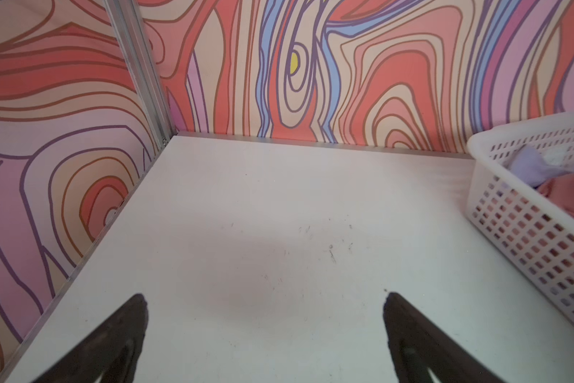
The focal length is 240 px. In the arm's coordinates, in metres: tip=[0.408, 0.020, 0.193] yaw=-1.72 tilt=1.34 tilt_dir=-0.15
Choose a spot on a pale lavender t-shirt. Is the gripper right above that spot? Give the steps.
Pale lavender t-shirt: pixel (528, 162)
Going straight down, the gripper lands: below the picture
Gap right in the picture ≈ 0.339 m
Gap up in the picture ≈ 0.200 m
Picture right, in the arm's axes = (cos(yaw), sin(yaw)) = (cos(-1.72), sin(-1.72)) = (-0.149, -0.989)
Picture up, in the arm's axes = (-sin(yaw), cos(yaw)) = (0.989, -0.149)
Move = gap right * picture right + gap up * picture up = 0.339 * (-0.149, -0.989) + 0.200 * (0.989, -0.149) = (0.147, -0.365) m
Target = tip + move = (0.408, 0.020) + (0.147, -0.365) = (0.555, -0.345) m
Length of the move = sqrt(0.147^2 + (-0.365)^2) = 0.393 m
Lined up (within 0.02 m)? 0.393 >= 0.02, so no
